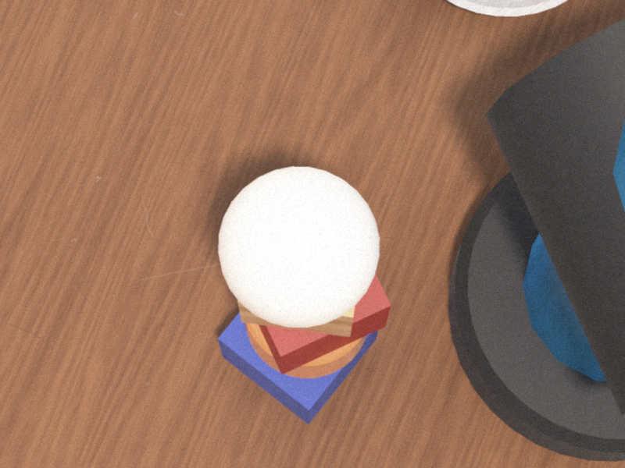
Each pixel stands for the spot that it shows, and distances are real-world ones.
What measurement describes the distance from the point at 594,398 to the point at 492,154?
0.103 meters

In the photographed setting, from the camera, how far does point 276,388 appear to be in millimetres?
603

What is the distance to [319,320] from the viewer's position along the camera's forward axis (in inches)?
18.67

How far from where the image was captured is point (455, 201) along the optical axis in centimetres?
64.6

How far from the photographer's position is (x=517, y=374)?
597 millimetres

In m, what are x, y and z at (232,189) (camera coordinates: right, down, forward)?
(-0.028, -0.016, 0.646)

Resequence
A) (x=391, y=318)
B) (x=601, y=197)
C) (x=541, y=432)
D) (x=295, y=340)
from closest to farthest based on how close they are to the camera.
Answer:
(x=601, y=197)
(x=295, y=340)
(x=541, y=432)
(x=391, y=318)

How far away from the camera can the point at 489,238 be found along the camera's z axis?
0.607 metres

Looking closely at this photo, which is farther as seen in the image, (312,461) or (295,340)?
(312,461)

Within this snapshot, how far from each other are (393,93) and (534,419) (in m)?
0.133

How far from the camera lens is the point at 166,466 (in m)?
0.624

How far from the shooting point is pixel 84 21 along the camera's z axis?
2.166 feet

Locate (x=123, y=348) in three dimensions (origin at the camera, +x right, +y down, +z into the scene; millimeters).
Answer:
(-66, 40, 633)

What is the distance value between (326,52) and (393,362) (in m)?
0.116

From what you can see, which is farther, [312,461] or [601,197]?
[312,461]

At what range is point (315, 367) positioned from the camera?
0.571 metres

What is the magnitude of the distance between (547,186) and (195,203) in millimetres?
200
